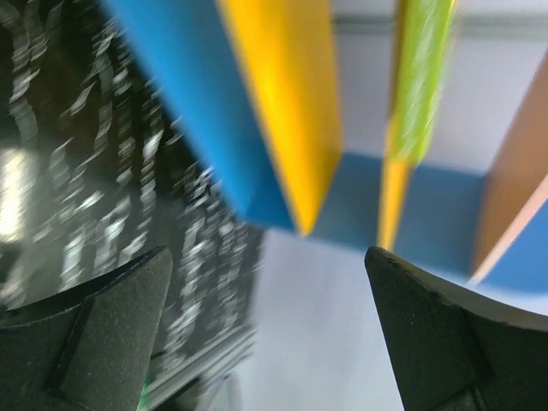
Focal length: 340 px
farther-by point (511, 46) vs point (12, 276): 30.0 centimetres.
farther-by point (300, 317) vs the yellow board at (282, 94): 39.7 centimetres.
farther-by point (244, 345) vs point (336, 90): 26.5 centimetres.
